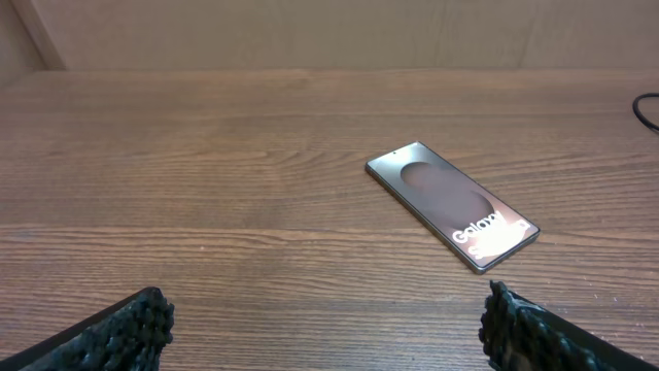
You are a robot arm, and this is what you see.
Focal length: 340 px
the phone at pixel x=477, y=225 lateral side vs the fingertips	right
fingertips to the phone along approach axis	18.3 cm
